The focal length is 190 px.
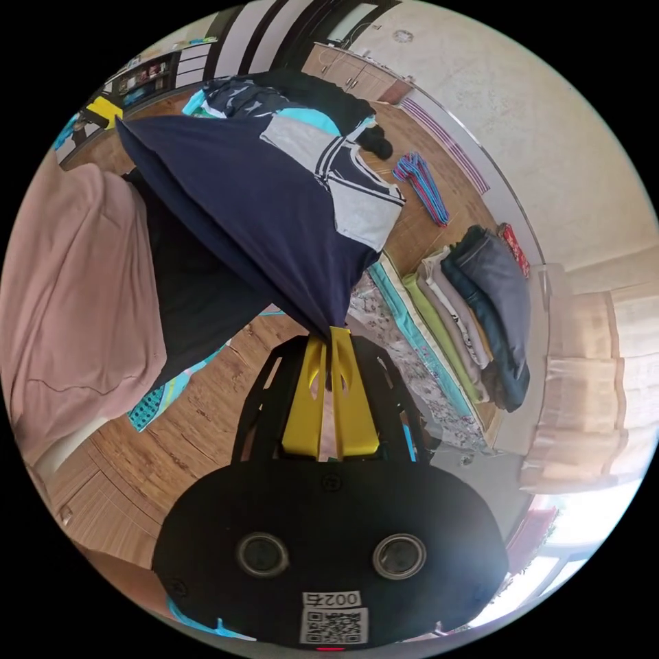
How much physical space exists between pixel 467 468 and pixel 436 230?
83.20 inches

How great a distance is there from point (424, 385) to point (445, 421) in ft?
1.731

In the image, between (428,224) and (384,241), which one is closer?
(384,241)

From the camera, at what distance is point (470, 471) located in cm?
125.0

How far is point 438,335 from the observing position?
852mm

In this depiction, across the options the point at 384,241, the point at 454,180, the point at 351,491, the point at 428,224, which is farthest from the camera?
the point at 454,180

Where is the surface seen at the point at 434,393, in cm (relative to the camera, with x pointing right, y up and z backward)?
(69.5, -40.8, -113.5)

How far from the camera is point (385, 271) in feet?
2.501

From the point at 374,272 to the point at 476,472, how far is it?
2.019 metres

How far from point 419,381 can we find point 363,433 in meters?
1.258

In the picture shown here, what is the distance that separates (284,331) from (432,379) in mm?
1032

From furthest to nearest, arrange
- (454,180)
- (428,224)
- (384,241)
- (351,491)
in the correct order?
1. (454,180)
2. (428,224)
3. (384,241)
4. (351,491)

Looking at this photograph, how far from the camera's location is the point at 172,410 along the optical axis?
3.021ft

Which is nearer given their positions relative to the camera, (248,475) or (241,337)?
(248,475)

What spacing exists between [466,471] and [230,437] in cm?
211.5

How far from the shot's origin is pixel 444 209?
0.940 metres

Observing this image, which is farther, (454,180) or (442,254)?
(454,180)

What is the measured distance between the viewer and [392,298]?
82.5cm

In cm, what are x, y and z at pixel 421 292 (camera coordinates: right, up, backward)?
(39.2, 17.2, -76.4)

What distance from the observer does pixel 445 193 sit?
4.088 ft

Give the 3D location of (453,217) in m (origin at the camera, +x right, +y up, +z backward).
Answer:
(0.997, 0.934, -1.208)

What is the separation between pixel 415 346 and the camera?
3.047 feet

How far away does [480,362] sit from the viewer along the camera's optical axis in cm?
73.4
